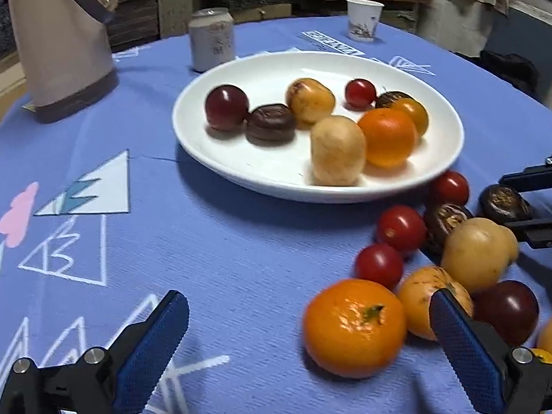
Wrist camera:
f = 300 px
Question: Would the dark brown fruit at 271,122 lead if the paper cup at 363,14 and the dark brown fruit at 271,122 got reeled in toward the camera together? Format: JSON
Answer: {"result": "yes"}

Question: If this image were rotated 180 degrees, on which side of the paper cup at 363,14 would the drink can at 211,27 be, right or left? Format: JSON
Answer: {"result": "right"}

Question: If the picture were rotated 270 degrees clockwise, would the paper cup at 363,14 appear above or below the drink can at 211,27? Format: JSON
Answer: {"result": "above"}

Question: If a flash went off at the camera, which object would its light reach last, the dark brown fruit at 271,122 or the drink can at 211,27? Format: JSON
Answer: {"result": "the drink can"}

